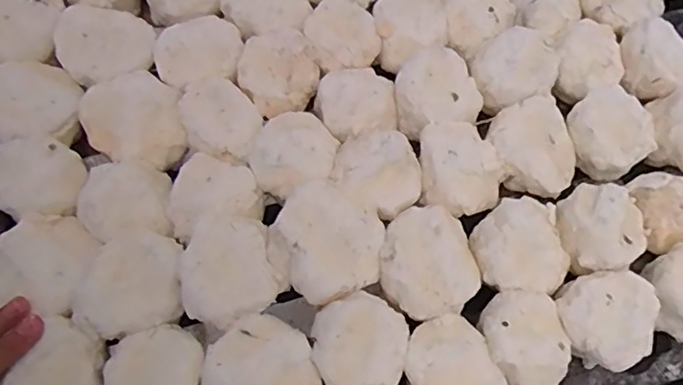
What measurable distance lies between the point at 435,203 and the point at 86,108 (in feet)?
0.935

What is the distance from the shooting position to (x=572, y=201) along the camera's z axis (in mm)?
459

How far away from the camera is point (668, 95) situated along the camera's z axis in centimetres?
50.5

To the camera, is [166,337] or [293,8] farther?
[293,8]

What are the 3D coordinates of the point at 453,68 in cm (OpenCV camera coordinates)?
(9.8, -10.8, 49.1)

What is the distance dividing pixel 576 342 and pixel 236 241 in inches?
10.26

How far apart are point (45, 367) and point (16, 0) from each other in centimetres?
29.6

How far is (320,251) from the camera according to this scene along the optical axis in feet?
1.306

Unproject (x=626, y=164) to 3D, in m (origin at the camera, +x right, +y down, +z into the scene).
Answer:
(0.241, -0.024, 0.476)

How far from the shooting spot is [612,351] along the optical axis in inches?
16.13

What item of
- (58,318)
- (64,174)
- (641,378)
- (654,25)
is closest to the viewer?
(58,318)

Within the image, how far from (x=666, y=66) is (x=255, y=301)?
406mm

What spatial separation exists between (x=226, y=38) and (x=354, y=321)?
0.253 m

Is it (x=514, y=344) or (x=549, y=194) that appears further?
(x=549, y=194)

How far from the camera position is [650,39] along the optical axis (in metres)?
0.503

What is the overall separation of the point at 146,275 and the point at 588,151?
0.371 m

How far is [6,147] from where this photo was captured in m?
0.413

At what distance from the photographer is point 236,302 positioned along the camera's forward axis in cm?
38.0

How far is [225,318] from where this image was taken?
381mm

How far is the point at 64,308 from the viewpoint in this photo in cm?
36.9

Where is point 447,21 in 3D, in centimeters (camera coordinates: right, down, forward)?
(9.6, -15.6, 51.2)

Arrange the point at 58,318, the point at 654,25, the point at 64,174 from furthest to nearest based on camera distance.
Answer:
the point at 654,25, the point at 64,174, the point at 58,318

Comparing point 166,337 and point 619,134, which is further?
point 619,134
